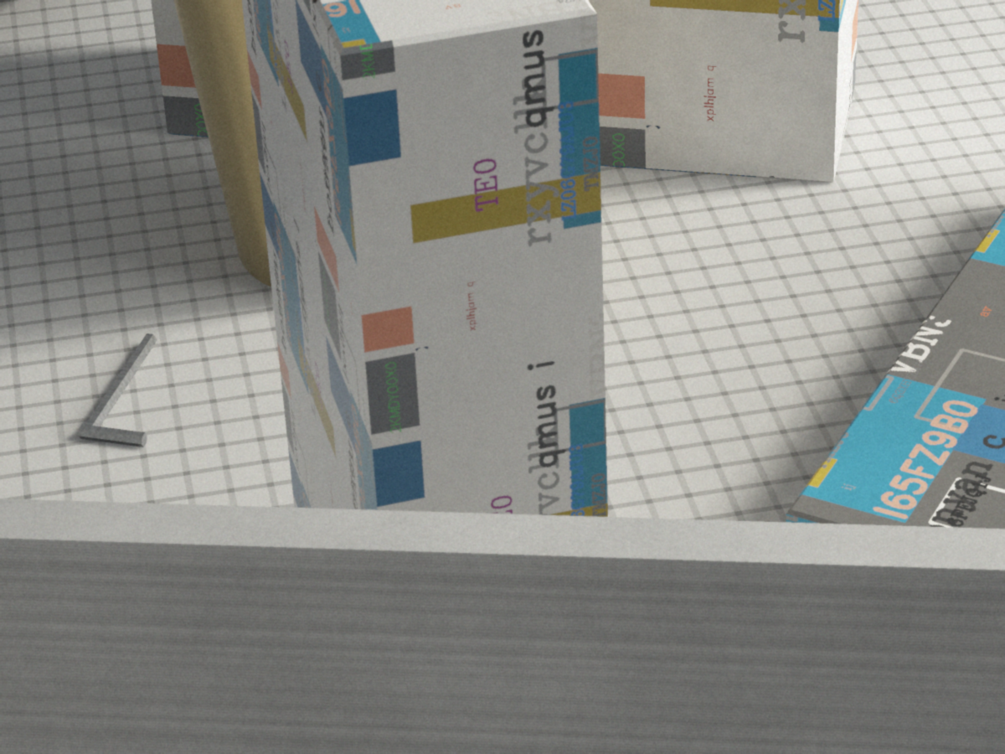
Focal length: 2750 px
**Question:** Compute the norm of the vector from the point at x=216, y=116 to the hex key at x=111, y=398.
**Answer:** Approximately 0.075 m

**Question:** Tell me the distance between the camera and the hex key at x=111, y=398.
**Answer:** Approximately 0.657 m

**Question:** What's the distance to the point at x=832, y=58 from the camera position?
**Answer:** Approximately 0.710 m

